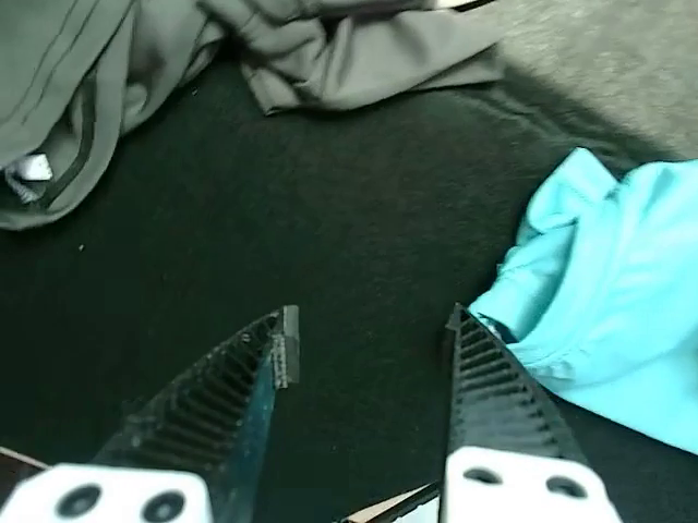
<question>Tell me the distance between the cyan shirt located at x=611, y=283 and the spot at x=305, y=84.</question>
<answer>Around 17.1 centimetres.</answer>
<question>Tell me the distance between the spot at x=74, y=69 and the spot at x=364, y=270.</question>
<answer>Around 17.0 centimetres.</answer>
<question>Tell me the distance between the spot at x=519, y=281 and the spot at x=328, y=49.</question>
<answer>Around 14.5 centimetres.</answer>
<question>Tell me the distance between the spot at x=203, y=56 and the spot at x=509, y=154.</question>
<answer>Around 15.6 centimetres.</answer>
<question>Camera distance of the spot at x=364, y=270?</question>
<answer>About 25.8 centimetres.</answer>
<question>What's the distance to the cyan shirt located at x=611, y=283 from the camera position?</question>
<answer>Looks like 23.1 centimetres.</answer>
